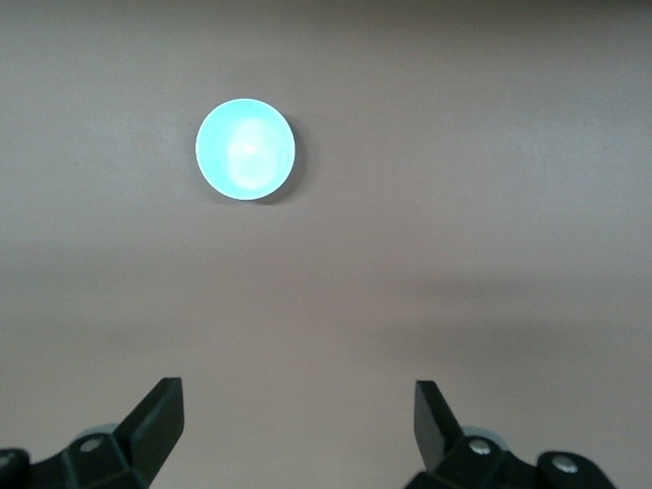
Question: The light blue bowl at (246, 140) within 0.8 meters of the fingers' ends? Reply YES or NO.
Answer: YES

